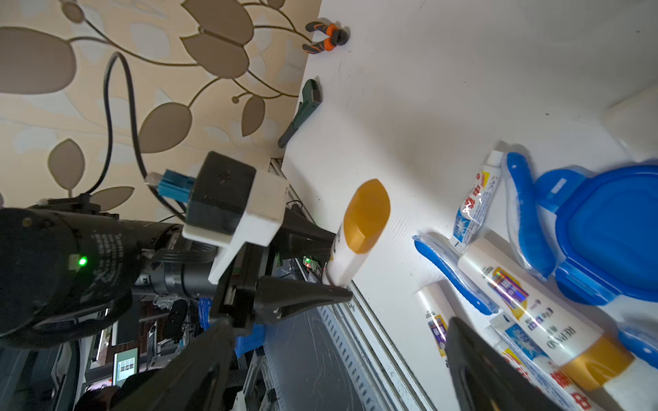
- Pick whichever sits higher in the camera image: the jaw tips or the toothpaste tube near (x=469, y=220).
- The toothpaste tube near (x=469, y=220) is higher in the camera image.
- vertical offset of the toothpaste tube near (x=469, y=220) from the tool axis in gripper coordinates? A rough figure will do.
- Move the gripper 38 millimeters down.
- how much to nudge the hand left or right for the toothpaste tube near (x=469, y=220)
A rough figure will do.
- Probably 141 millimeters right.
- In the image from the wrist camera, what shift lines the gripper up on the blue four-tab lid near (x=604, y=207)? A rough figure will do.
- 197 millimeters right and 8 millimeters up, roughly.
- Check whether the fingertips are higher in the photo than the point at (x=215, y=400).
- Yes.
